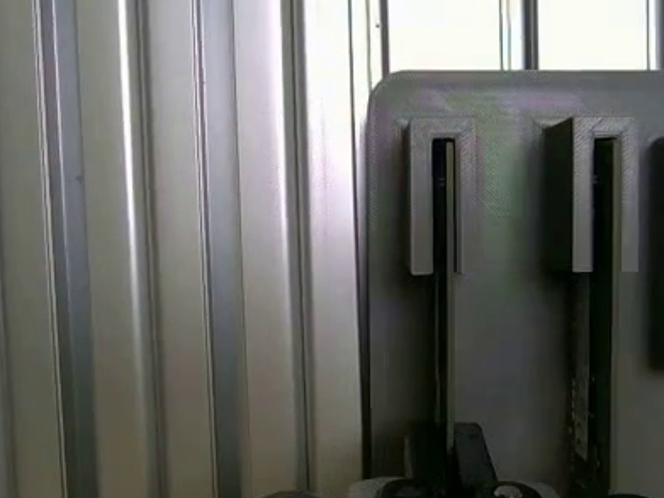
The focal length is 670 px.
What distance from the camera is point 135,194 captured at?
0.595 ft

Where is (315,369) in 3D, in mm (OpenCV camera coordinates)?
(-4, 32, 180)

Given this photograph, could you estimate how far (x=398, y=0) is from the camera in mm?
175

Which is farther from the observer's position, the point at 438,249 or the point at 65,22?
the point at 65,22

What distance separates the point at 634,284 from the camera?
6.49 inches

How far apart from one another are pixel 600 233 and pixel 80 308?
0.14 metres

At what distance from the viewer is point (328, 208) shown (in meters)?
0.18

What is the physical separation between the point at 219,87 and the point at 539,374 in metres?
0.11

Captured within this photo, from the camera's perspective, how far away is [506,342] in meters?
0.17

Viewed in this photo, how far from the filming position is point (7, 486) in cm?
18.5

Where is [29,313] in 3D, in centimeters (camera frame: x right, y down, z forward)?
(-8.0, 1.7, 18.3)

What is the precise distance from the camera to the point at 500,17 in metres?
0.17

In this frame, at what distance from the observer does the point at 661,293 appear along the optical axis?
0.529 feet

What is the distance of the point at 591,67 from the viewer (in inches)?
6.79

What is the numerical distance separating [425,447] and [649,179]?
0.09 m

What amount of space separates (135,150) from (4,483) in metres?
0.10

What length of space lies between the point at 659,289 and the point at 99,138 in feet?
0.49

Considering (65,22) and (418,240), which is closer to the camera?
(418,240)

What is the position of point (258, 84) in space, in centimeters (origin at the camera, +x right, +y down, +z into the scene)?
(-1.9, -4.3, 17.9)

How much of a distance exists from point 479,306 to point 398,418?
0.04 m
